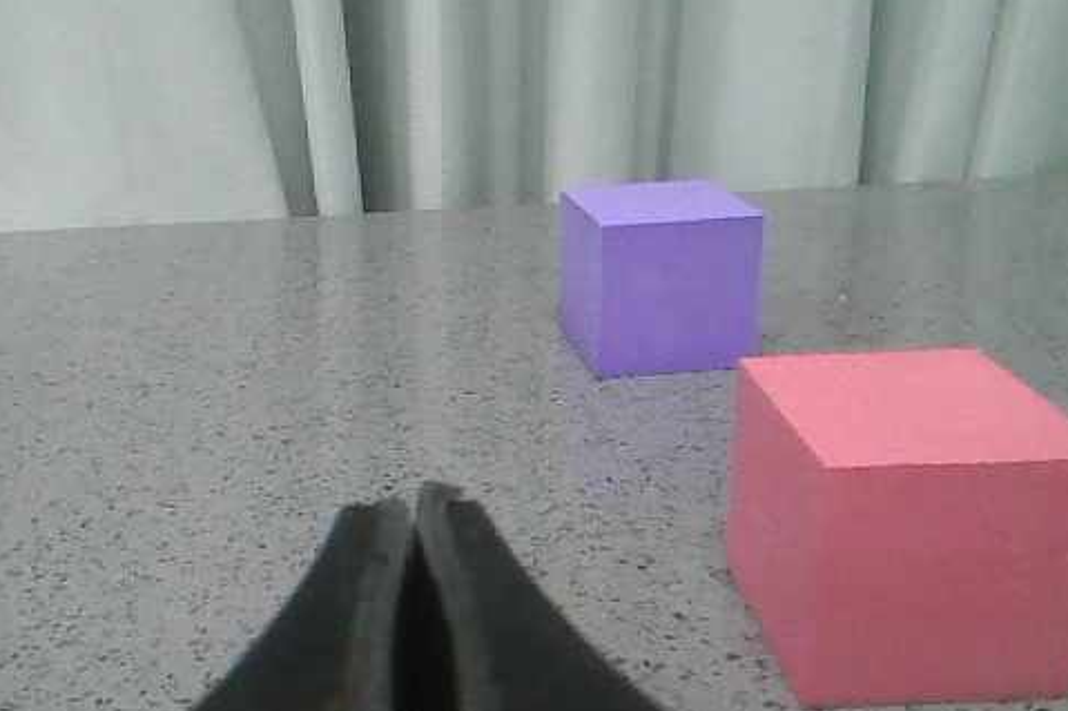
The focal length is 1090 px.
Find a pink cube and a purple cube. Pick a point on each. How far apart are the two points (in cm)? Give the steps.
Pink cube: at (919, 524), depth: about 22.3 cm
Purple cube: at (661, 259), depth: about 39.7 cm
Offset across the image: about 6.5 cm
Depth offset = 39.7 - 22.3 = 17.4 cm
Total distance = sqrt(offset across the image^2 + depth offset^2) = sqrt(6.5^2 + 17.4^2) = 18.6 cm
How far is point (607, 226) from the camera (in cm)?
39.1
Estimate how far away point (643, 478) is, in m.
0.337
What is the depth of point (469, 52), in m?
0.652
